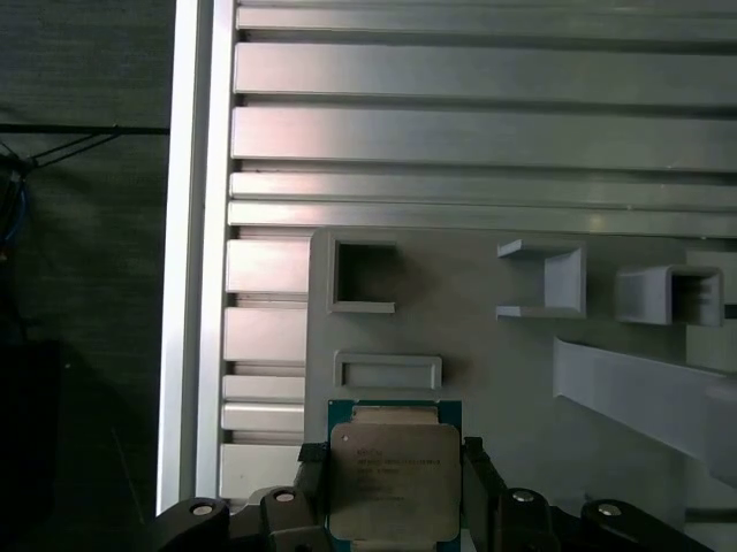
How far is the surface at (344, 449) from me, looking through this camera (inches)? 5.8 inches
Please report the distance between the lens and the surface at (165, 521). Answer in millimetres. 99 millimetres
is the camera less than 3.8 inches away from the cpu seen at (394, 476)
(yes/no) no
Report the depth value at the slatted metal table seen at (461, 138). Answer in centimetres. 27.2 centimetres
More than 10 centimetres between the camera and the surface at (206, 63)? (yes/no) yes
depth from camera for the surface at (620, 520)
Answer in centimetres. 10.2 centimetres
